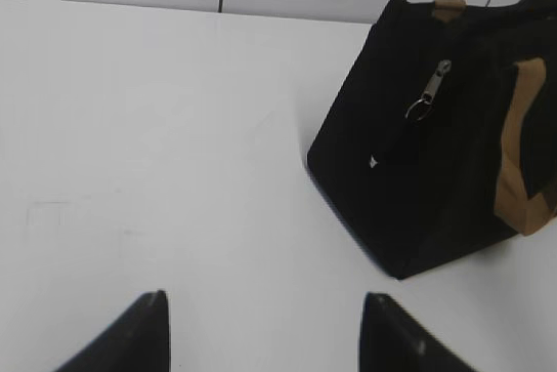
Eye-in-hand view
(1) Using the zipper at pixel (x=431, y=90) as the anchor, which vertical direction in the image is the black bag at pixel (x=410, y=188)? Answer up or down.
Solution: Down.
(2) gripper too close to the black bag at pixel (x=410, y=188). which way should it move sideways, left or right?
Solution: Left.
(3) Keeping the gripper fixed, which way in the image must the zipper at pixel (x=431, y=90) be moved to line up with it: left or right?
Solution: Left.
